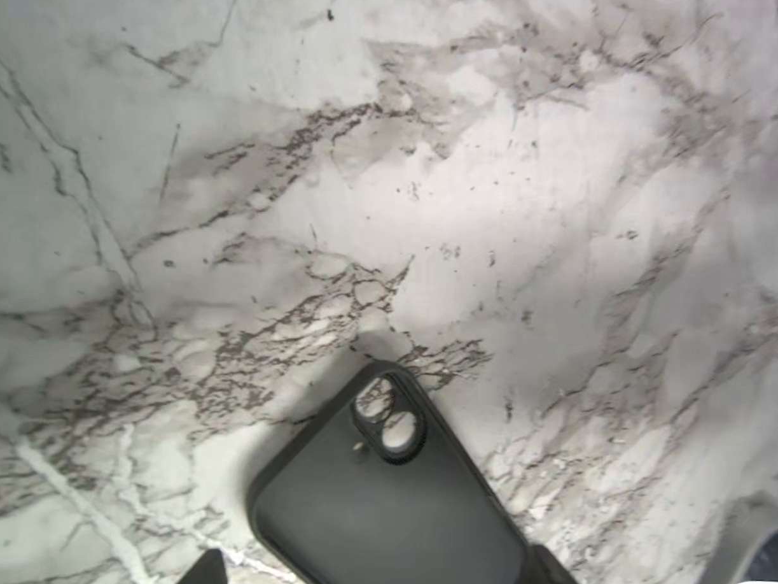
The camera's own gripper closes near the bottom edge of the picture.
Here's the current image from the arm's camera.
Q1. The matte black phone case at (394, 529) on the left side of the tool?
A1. No

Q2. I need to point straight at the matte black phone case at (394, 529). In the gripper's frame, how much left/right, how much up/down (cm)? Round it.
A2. Right: 1 centimetre, down: 6 centimetres

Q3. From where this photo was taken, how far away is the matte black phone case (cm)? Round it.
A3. 18 centimetres

